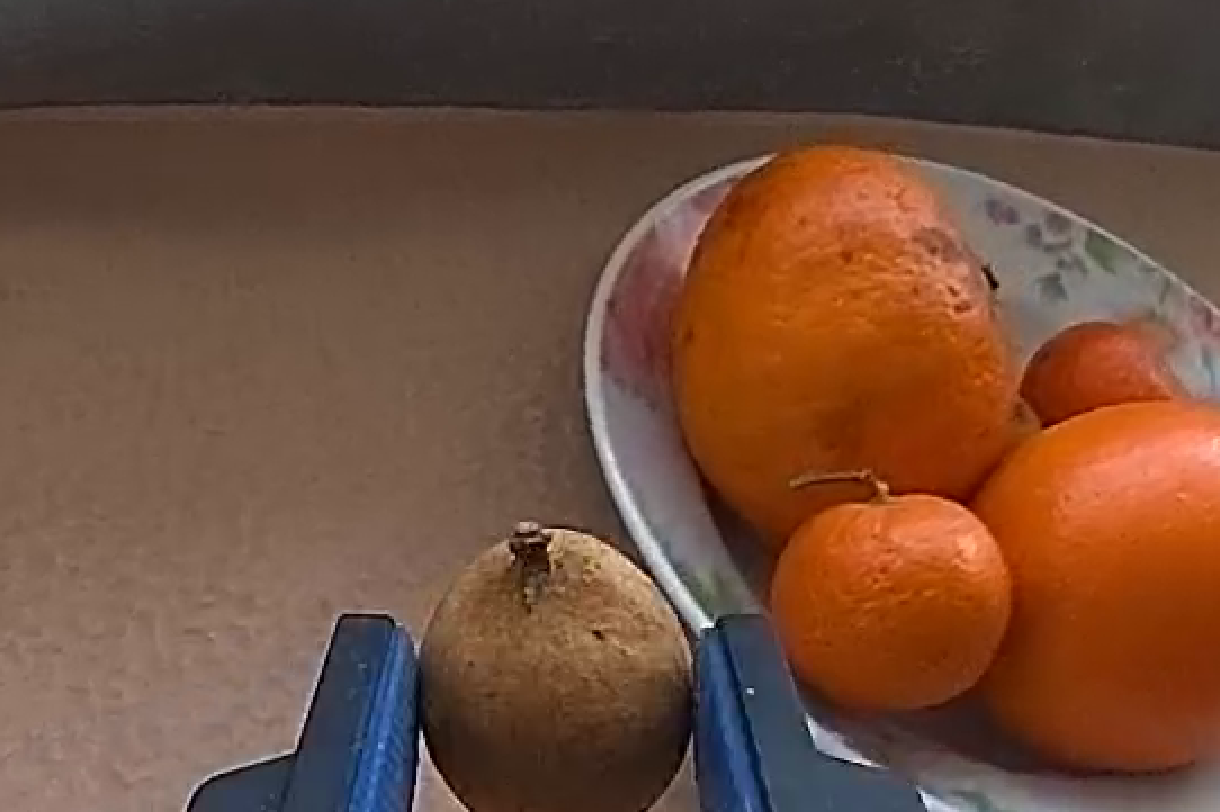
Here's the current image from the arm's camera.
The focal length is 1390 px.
Operator: How wide does the small brown fruit measure? Report lengths in meters. Tell me briefly.
Robot: Probably around 0.025 metres.
Operator: I'm trying to figure out if the flowered plate or the small brown fruit is closer to the camera. Which? Tell me briefly.
Robot: The small brown fruit is nearer.
Operator: camera to the tan cloth distance pls
Report lengths in meters. Tell me briefly.
Robot: Estimated at 0.247 metres.
